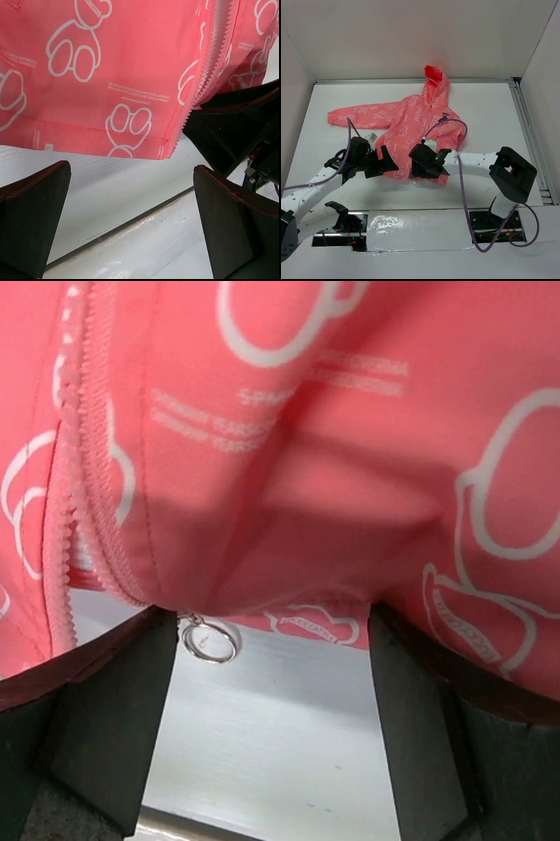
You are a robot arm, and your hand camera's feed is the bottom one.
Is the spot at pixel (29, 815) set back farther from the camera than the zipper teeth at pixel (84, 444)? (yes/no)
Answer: no
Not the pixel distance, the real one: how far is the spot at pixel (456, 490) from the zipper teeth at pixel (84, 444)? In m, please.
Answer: 0.073 m
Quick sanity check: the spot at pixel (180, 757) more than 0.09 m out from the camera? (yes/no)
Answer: yes
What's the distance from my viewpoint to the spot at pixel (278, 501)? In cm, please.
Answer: 9.9 cm
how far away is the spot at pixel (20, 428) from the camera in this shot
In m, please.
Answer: 0.108 m
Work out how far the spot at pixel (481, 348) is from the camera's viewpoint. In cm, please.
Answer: 8.1 cm
